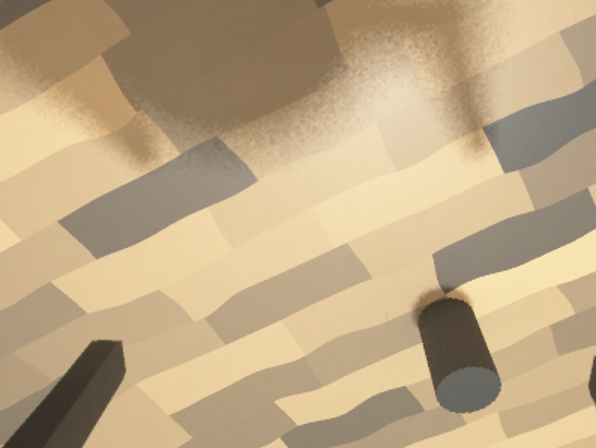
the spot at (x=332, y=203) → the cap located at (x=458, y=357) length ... 0.06 meters
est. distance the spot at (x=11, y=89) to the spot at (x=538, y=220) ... 0.16 meters
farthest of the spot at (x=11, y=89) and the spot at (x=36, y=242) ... the spot at (x=36, y=242)
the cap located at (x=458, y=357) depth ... 0.17 meters
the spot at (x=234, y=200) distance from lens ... 0.17 meters
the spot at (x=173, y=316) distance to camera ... 0.19 meters
